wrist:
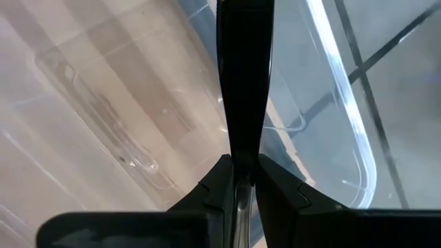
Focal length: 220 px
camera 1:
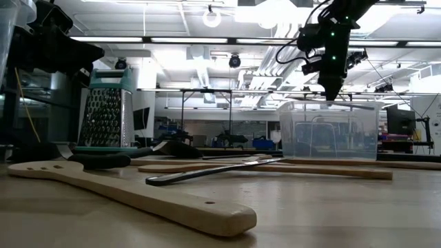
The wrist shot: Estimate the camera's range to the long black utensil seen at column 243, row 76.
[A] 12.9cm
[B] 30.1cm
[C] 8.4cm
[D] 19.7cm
[C] 8.4cm

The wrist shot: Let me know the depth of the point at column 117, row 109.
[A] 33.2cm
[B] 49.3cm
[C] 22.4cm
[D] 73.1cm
[C] 22.4cm

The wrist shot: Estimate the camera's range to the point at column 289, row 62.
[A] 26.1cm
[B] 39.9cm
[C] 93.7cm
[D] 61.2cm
[A] 26.1cm

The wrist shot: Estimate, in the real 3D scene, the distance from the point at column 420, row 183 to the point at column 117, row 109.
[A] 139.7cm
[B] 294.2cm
[B] 294.2cm

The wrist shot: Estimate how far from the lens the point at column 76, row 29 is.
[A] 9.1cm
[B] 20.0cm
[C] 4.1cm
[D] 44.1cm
[B] 20.0cm

